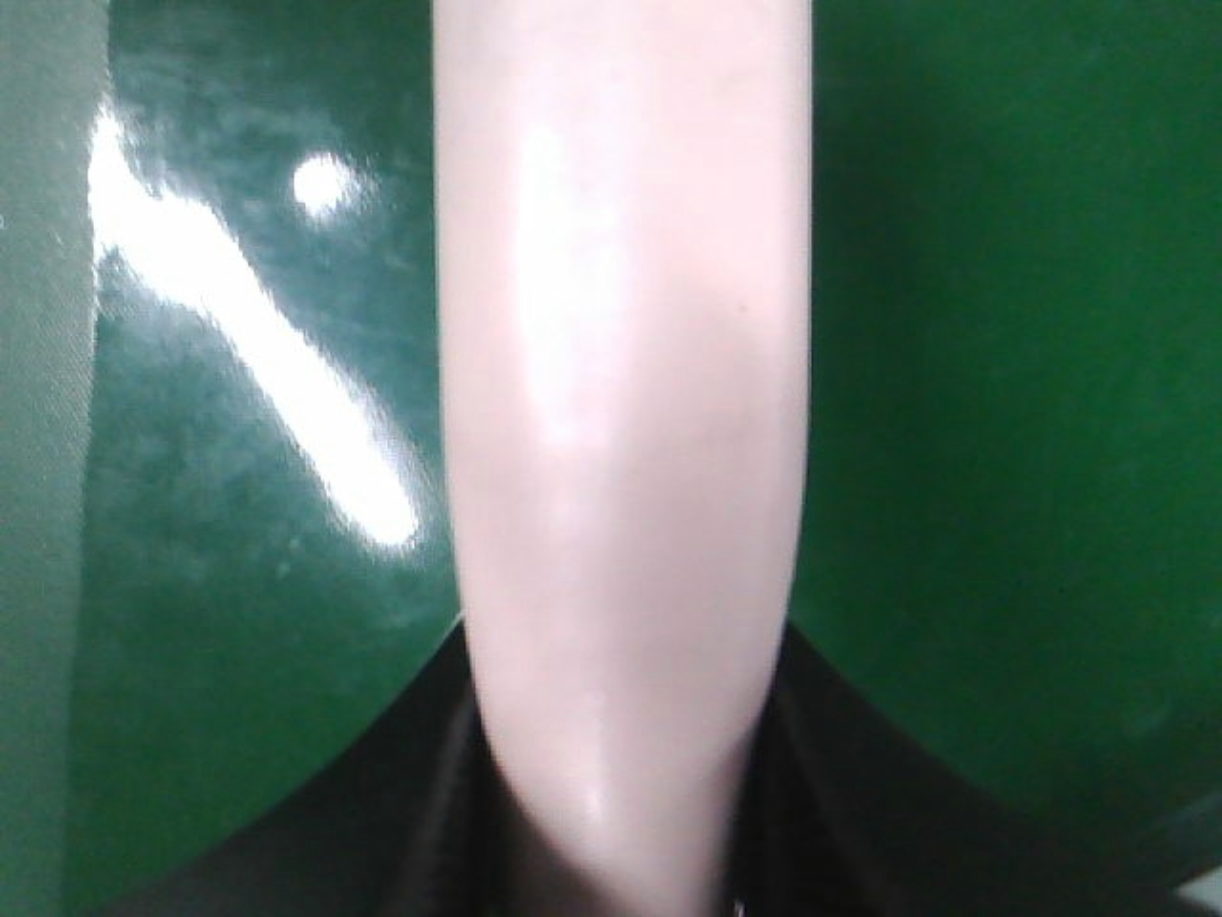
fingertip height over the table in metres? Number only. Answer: 0.130
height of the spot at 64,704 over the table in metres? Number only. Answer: 0.000
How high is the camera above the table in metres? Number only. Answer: 0.252
